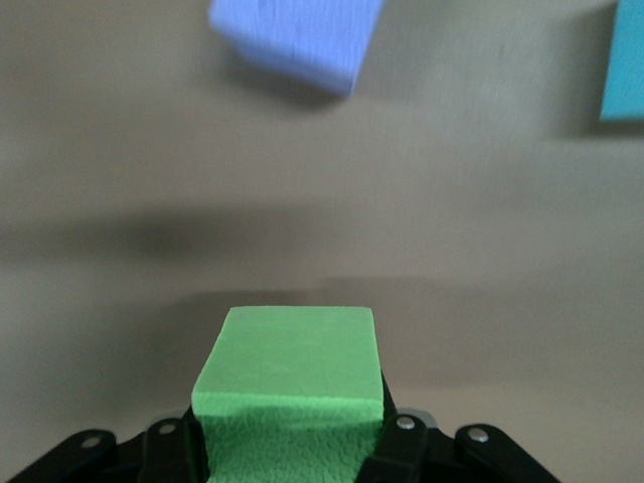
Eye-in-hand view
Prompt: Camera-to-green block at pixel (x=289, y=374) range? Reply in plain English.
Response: That's 12.1 centimeters.

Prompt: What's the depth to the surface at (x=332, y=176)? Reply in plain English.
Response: Depth: 21.9 centimeters.

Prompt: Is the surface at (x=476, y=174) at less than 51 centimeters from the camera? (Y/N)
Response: Y

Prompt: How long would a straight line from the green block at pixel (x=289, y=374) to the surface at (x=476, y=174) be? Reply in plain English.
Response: Straight line: 15.6 centimeters.

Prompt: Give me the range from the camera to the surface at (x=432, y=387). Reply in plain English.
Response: 24.3 centimeters, roughly.

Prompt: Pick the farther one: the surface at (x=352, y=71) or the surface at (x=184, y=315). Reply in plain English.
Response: The surface at (x=184, y=315) is further away.

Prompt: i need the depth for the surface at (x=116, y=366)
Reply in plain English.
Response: Roughly 25.0 centimeters.

